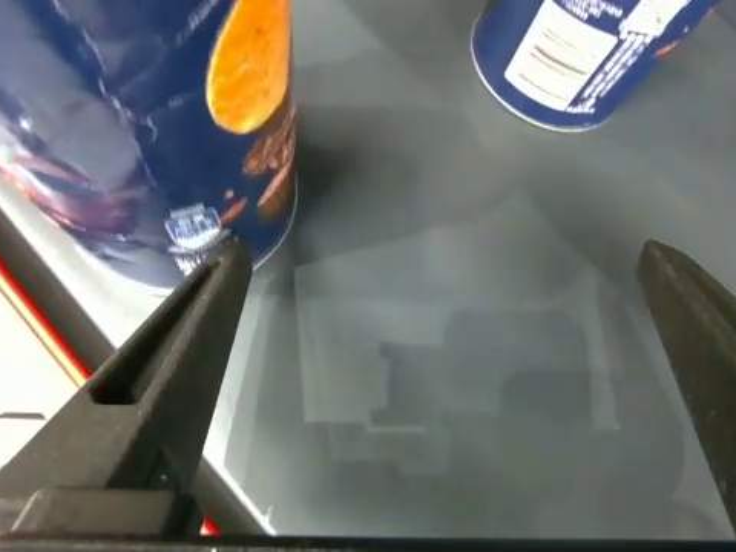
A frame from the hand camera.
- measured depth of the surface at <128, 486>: 7.1 cm.
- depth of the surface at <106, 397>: 8.2 cm.
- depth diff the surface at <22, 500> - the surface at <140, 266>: -6.1 cm.
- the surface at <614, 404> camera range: 15.6 cm.
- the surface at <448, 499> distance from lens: 13.8 cm.
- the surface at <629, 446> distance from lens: 15.2 cm.
